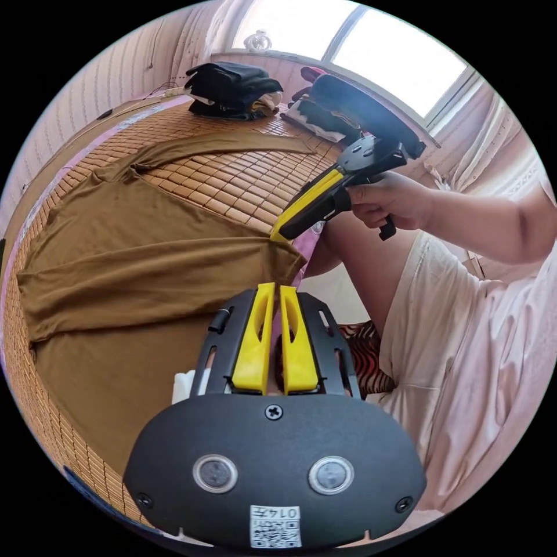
The distance from the camera to the point at [143, 248] is 17 cm.
The distance from the camera to the point at [137, 332] is 14 cm.
The distance from the camera to the point at [282, 278] is 22 cm.
The distance from the camera to the point at [205, 220] is 21 cm.
The distance from the camera to the point at [349, 335] is 31 cm.
The distance from the camera to the point at [229, 263] is 20 cm.
Relative to the camera, the point at [192, 172] sits at a depth of 24 cm.
